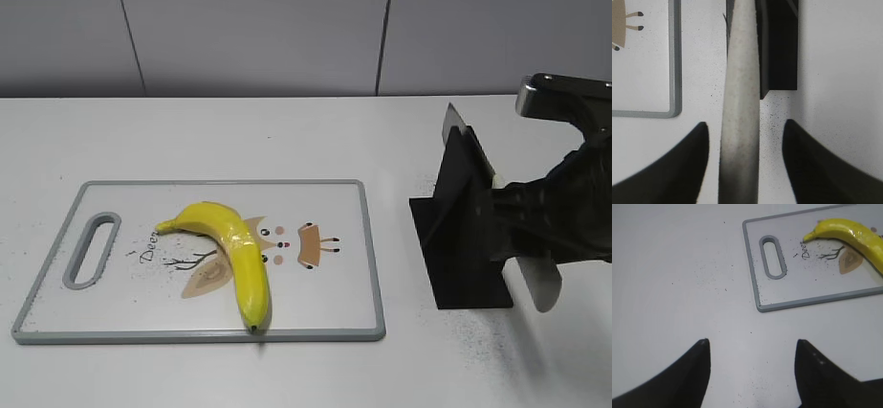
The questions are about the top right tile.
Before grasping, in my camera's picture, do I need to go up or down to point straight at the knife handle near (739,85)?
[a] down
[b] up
b
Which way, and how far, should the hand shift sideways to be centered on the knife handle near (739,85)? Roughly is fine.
Left: 3 mm.
